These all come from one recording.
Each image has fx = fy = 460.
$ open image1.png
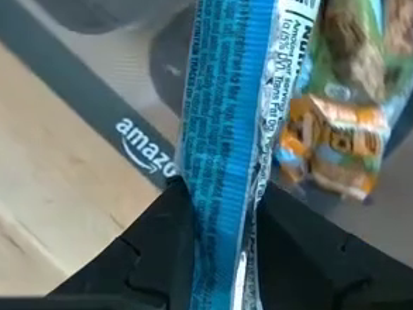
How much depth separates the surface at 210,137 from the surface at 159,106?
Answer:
6.4 inches
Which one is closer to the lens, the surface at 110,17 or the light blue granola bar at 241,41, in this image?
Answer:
the light blue granola bar at 241,41
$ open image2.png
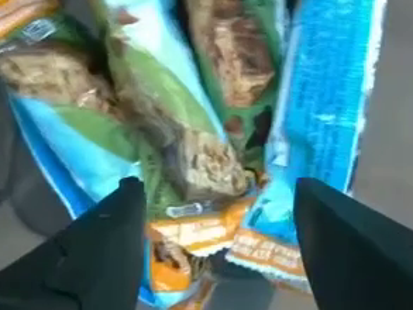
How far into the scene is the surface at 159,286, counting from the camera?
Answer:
6.4 inches
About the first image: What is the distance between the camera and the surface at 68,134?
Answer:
10.4 inches
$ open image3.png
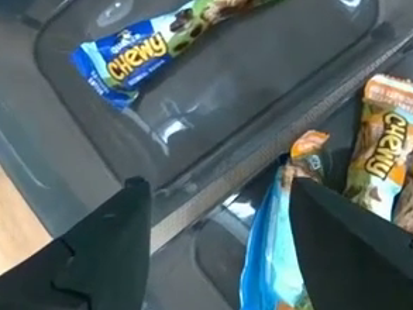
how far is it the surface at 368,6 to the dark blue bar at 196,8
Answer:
3.6 inches
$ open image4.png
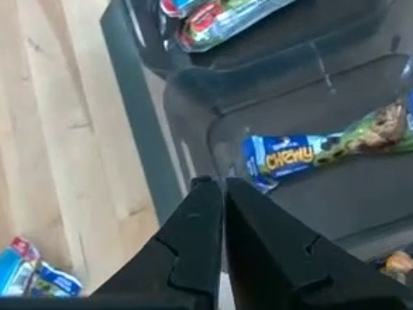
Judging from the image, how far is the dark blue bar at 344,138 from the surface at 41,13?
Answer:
12.3 inches
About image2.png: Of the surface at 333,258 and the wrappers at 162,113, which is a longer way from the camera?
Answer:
the wrappers at 162,113
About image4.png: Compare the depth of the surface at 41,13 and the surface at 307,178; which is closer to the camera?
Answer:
the surface at 307,178
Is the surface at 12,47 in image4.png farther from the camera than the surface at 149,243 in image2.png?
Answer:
yes
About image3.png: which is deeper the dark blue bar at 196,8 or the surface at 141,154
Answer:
the surface at 141,154
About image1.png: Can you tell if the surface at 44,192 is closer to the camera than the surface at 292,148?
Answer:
no
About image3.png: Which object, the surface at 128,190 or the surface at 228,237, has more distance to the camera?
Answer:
the surface at 228,237
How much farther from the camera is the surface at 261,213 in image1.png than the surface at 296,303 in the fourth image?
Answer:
1.2 inches
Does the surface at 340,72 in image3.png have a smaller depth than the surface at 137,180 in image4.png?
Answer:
yes
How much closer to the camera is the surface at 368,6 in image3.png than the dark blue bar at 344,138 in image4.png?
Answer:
2.9 inches
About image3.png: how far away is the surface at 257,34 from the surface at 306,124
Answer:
2.1 inches
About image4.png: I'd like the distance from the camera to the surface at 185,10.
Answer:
14.7 inches
